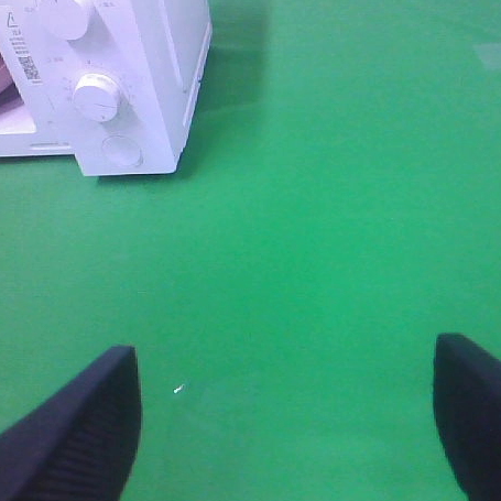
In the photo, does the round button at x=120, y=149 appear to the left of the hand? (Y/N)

Y

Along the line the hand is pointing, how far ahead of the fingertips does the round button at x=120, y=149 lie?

405 millimeters

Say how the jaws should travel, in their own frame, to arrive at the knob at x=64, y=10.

left: 150 millimeters, up: 84 millimeters, forward: 333 millimeters

